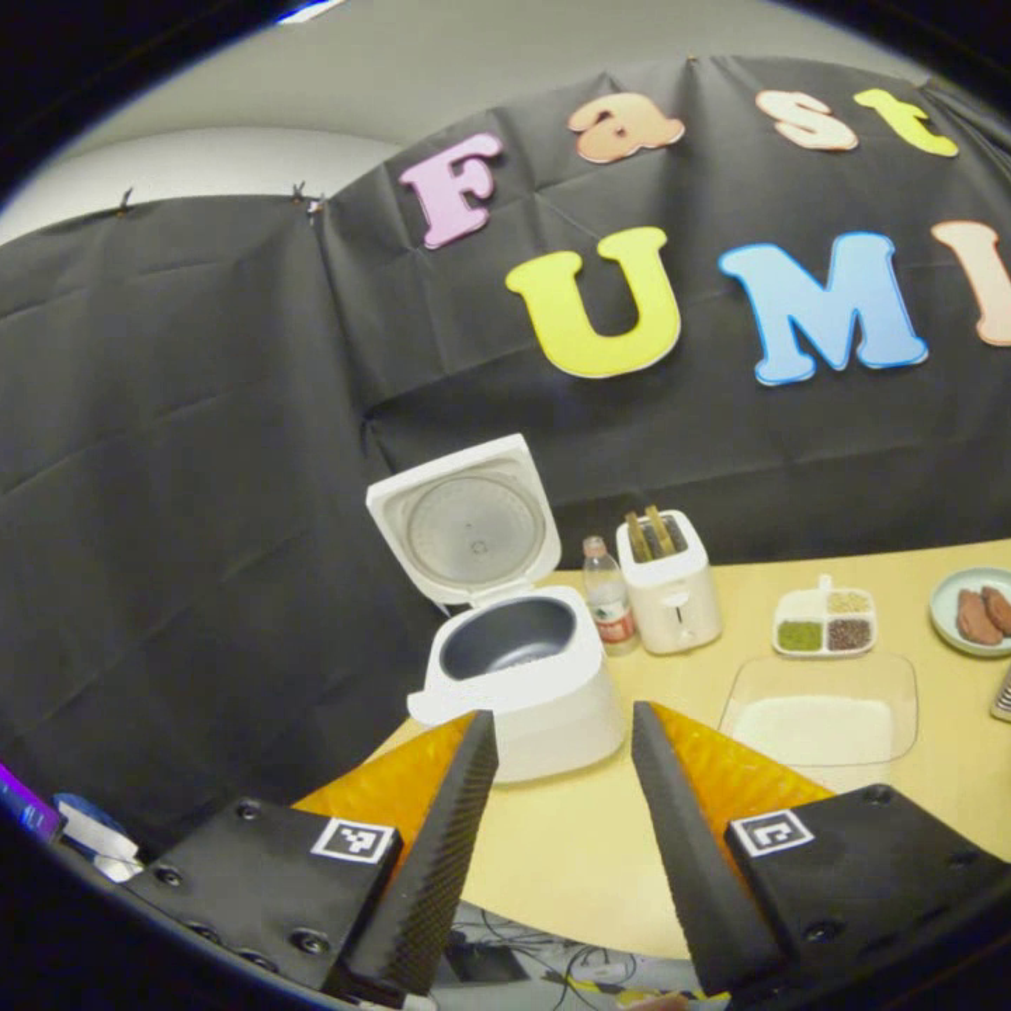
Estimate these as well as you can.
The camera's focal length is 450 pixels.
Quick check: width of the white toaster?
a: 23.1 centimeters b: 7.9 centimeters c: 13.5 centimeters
c
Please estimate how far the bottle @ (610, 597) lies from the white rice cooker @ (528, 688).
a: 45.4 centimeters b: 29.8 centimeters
b
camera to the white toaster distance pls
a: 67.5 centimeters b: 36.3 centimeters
a
